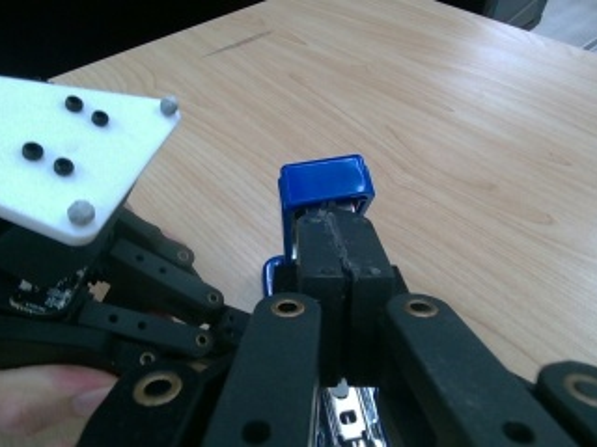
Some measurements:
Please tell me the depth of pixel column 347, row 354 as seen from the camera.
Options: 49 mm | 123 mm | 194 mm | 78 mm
78 mm
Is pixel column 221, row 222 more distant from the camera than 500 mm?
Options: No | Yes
No
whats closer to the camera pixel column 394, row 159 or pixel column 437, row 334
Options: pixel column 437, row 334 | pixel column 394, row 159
pixel column 437, row 334
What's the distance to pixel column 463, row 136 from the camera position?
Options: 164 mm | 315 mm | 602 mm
315 mm
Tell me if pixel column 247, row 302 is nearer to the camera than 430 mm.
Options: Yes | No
Yes
